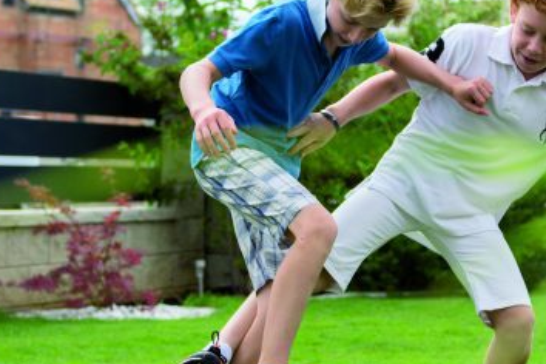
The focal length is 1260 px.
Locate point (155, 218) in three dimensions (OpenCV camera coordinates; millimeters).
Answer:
(-1053, 325, 11324)

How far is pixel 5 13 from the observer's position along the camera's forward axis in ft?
142

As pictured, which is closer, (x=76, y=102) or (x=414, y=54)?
(x=414, y=54)

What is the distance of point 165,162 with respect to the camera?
11.7 metres

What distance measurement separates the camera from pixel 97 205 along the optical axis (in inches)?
467

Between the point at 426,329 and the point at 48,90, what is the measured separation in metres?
4.10

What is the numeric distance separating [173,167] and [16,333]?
350 centimetres

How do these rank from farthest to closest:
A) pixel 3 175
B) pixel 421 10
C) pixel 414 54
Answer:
pixel 421 10
pixel 3 175
pixel 414 54

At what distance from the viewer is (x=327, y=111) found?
14.0 ft

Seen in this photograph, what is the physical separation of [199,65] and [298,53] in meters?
0.33

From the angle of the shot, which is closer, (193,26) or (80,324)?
(80,324)

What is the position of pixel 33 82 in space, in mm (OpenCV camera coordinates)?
(-1997, -827, 10633)

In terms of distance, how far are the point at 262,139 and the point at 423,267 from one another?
292 inches

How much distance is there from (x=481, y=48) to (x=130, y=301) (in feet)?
20.9

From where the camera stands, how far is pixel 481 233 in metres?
4.23

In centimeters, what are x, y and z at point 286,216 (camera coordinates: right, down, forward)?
(4, 10, 376)

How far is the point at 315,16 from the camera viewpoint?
3847 mm

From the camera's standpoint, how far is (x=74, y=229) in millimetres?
9962

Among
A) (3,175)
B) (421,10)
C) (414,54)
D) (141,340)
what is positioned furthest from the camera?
(421,10)

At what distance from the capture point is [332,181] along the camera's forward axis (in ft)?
36.3

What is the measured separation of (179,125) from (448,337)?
414 cm

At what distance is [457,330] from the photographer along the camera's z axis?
8592 millimetres

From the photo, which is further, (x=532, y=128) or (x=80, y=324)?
(x=80, y=324)
